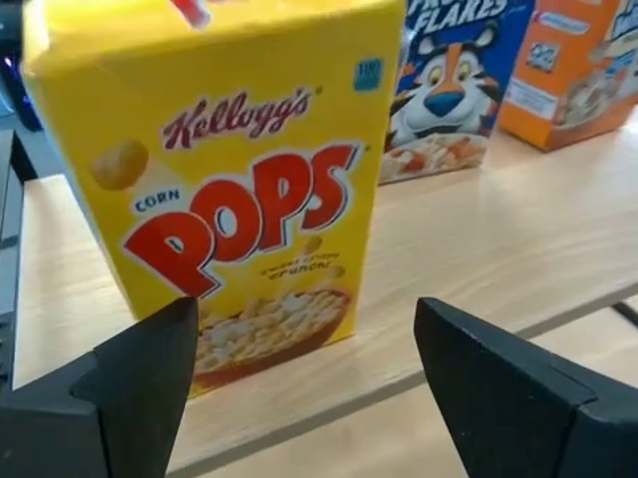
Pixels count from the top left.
Query: Relative to the hand, does the orange box at 597,41 fall on the left or right?
Result: right
Query: What lateral offset separates the yellow cereal box at 212,104 from the gripper's fingertips?
Result: 22 millimetres to the left
Query: How far forward must the end effector still travel before its fingertips come level with the orange box at 597,41?
Result: about 139 millimetres
